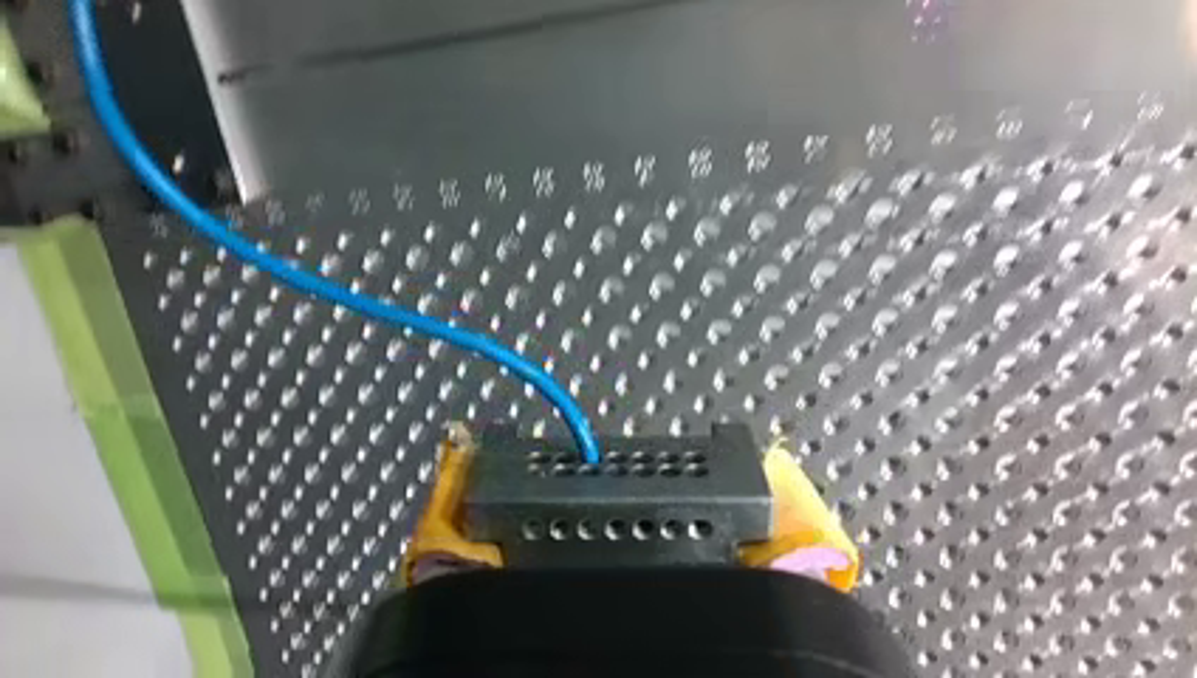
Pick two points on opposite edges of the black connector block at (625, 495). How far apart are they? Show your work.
Real size ≈ 4.0 cm
Endpoints: (464, 498), (768, 494)
Size in the image = √((768 - 464)² + (498 - 494)²) = 304 px
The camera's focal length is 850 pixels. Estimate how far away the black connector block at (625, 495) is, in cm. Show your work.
Distance from the camera = focal length × real size / size in the image = 850 × 4.0 / 304 = 11.2 cm
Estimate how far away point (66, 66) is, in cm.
35.3
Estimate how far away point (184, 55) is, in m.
0.33
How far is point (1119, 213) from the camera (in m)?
0.28
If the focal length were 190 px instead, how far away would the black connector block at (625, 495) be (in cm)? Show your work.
Distance from the camera = focal length × real size / size in the image = 190 × 4.0 / 304 = 2.5 cm
